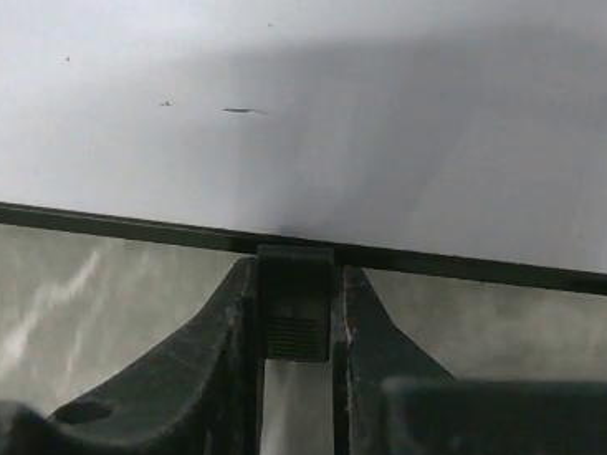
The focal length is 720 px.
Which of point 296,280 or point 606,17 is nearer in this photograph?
point 606,17

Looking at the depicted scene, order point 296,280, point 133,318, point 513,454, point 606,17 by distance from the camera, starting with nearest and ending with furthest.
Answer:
point 513,454 < point 606,17 < point 296,280 < point 133,318

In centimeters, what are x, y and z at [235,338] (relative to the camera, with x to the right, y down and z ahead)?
(-1.0, 1.6, 10.8)

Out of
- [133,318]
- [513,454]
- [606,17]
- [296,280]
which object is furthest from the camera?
[133,318]

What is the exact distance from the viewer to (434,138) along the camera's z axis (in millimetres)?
103

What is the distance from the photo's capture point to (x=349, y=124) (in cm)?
10.3

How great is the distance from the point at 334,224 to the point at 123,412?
0.178ft

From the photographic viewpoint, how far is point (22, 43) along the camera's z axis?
0.10 m

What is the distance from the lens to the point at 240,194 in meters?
0.12

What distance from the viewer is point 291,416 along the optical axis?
0.15m

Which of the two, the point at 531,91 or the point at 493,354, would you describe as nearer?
the point at 531,91

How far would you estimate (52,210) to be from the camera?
0.13 meters

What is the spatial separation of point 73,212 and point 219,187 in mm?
29

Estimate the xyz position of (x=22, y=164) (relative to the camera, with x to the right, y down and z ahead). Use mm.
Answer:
(-46, -10, 120)

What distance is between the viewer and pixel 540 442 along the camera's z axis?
0.108 feet

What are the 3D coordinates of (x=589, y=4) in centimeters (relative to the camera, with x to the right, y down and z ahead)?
(3.4, -2.6, 8.2)

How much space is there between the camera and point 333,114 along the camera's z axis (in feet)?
0.34

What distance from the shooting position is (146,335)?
0.511 ft

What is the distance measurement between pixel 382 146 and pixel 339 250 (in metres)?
0.03

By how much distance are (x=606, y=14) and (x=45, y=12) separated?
2.78 inches

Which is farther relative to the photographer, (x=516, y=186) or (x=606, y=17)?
(x=516, y=186)

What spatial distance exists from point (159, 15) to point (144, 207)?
0.136 feet

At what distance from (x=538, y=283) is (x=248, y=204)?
0.180ft
